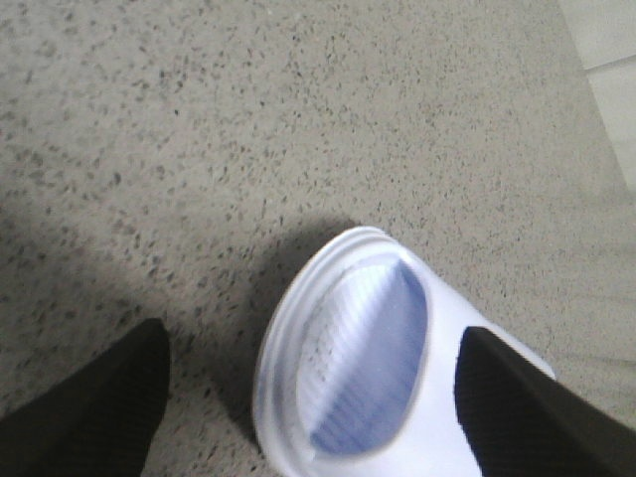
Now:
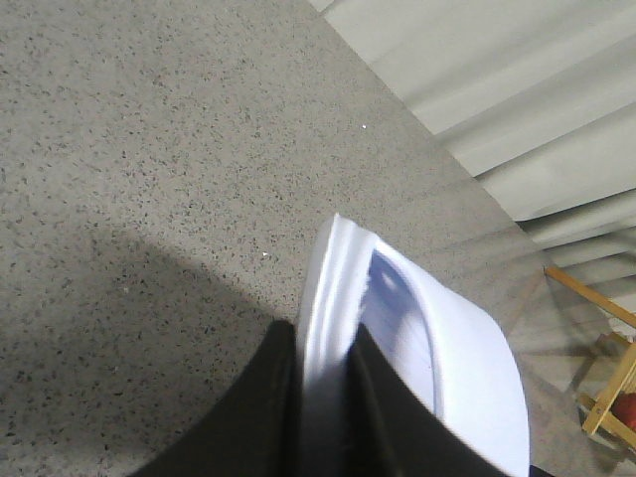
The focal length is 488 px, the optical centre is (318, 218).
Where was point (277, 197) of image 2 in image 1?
[502, 292]
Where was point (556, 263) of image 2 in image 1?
out of view
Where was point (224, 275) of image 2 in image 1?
hidden
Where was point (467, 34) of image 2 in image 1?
out of view
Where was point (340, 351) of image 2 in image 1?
moved
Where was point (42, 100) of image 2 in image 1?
[324, 121]
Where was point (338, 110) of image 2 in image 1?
[577, 194]
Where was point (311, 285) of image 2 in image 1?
moved
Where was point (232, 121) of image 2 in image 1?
[483, 186]
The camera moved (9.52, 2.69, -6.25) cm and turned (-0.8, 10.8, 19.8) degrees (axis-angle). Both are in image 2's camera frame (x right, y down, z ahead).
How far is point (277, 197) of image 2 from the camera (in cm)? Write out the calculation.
Same point in image 1: (502, 292)
Lens distortion: small
Corrected for the turn = (502, 292) rotated by (0.8, -10.8, -19.8) degrees = (416, 234)
Shift in x = 416 - 277 = 139 px
Pixels from centre = 416 - 318 = 98 px
Depth = (focal length × move right - pixels from centre × move ahead) / shift = (488 × 9.52 - 98 × (-6.25)) / 139 = (4645.76 - (-612.5)) / 139 = 5258.26 / 139 = 37.8 cm
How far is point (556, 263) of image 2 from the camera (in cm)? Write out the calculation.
Same point in image 1: out of view, so can't triangulate
Depth ≈ 106.4 cm
